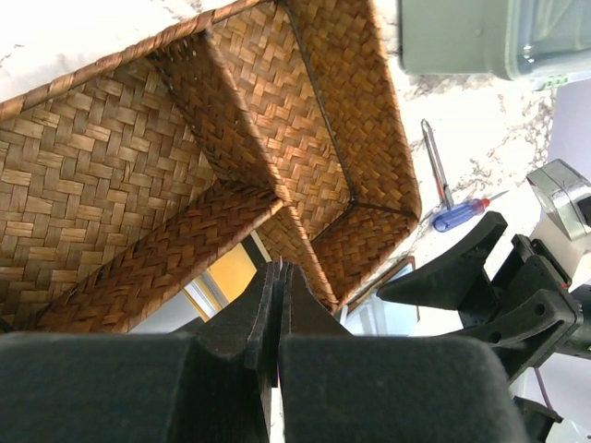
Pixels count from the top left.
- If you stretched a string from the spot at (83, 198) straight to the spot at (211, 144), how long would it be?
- about 3.2 inches
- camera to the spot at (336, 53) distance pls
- about 10.0 inches
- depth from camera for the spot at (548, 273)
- about 9.3 inches
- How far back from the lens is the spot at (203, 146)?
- about 9.4 inches
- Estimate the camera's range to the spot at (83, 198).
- about 8.1 inches
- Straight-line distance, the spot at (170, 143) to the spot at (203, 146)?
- about 0.8 inches
